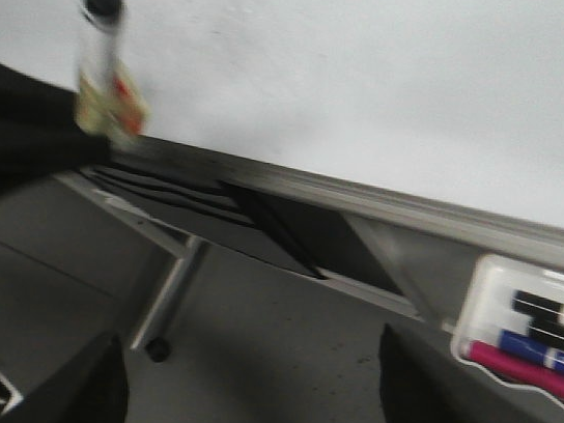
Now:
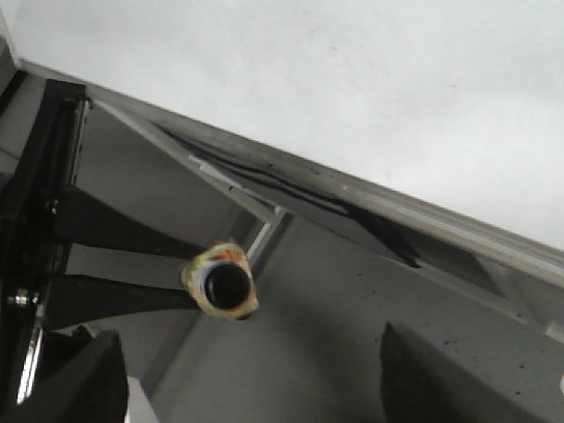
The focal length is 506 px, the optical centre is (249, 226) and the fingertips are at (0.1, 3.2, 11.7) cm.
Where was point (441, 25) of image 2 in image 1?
[307, 1]
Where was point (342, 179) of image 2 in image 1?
[238, 164]
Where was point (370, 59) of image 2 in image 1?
[250, 40]
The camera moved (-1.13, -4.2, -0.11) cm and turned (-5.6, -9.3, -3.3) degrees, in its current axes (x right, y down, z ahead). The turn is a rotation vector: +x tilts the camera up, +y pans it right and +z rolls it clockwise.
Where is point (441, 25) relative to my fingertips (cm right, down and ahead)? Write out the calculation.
In image 1: (307, 1)
Lens distortion: small
Corrected for the turn = (307, 1) rotated by (5.6, 9.3, 3.3) degrees = (414, -64)
Parallax in y = -64 - 25 = -89 px
Pixels from centre = -64 - 226 = -290 px
Depth = (focal length * move down - pixels from centre * move ahead) / parallax = (506 * (-4.2) - (-290) * (-0.11)) / (-89) = (-2125.2 - 31.9) / (-89) = -2157.1 / (-89) = 24.2 cm
Right of the camera: about 9.1 cm
Down from the camera: about -9.5 cm
From the fingertips = (right, down, depth) - fingertips = (9.1, -9.5, 24.2) - (0.1, 3.2, 11.7) = (9.0, -12.7, 12.5) cm
Would the fingertips close on that exact spot? no
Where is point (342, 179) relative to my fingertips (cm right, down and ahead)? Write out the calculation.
In image 1: (238, 164)
Lens distortion: small
Corrected for the turn = (238, 164) rotated by (5.6, 9.3, 3.3) degrees = (326, 114)
Parallax in y = 114 - 179 = -65 px
Pixels from centre = 114 - 226 = -112 px
Depth = (focal length * move down - pixels from centre * move ahead) / parallax = (506 * (-4.2) - (-112) * (-0.11)) / (-65) = (-2125.2 - 12.32) / (-65) = -2137.52 / (-65) = 32.9 cm
Right of the camera = (x - centre x) * depth / focal length = (342 - 249) * 32.9 / 506 = 6.0 cm
Down from the camera = (y - centre y) * depth / focal length = (179 - 226) * 32.9 / 506 = -3.1 cm
From the fingertips = (right, down, depth) - fingertips = (6.0, -3.1, 32.9) - (0.1, 3.2, 11.7) = (5.9, -6.3, 21.2) cm
Would the fingertips close on that exact spot? no
